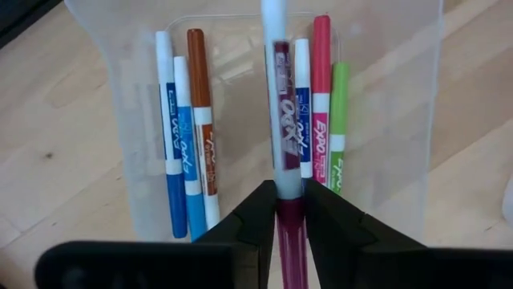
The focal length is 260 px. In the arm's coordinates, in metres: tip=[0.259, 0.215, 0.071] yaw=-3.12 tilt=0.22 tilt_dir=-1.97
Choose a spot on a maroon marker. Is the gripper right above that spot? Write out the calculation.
Maroon marker: at (285, 152)
Going straight down, the gripper lands at: (282, 192)
Error right in the picture: about -0.002 m
Error up in the picture: about 0.019 m
Picture right, in the arm's axes = (cos(yaw), sin(yaw)) = (cos(-3.12), sin(-3.12)) = (-1.000, -0.022)
Picture up, in the arm's axes = (-sin(yaw), cos(yaw)) = (0.022, -1.000)
Move = error right * picture right + error up * picture up = -0.002 * (-1.000, -0.022) + 0.019 * (0.022, -1.000) = (0.002, -0.019) m
Target = tip + move = (0.259, 0.215) + (0.002, -0.019) = (0.261, 0.196) m
Distance to move = sqrt(0.002^2 + (-0.019)^2) = 0.019 m
Lined up (within 0.02 m)? 0.019 < 0.02, so yes
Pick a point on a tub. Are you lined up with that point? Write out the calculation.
Tub: at (120, 95)
Going straight down, the gripper lands at: (282, 192)
Error right in the picture: about -0.095 m
Error up in the picture: about 0.044 m
Picture right, in the arm's axes = (cos(yaw), sin(yaw)) = (cos(-3.12), sin(-3.12)) = (-1.000, -0.022)
Picture up, in the arm's axes = (-sin(yaw), cos(yaw)) = (0.022, -1.000)
Move = error right * picture right + error up * picture up = -0.095 * (-1.000, -0.022) + 0.044 * (0.022, -1.000) = (0.096, -0.042) m
Target = tip + move = (0.259, 0.215) + (0.096, -0.042) = (0.355, 0.173) m
Distance to move = sqrt(0.096^2 + (-0.042)^2) = 0.105 m
Lined up (within 0.02 m)? 0.105 >= 0.02, so no
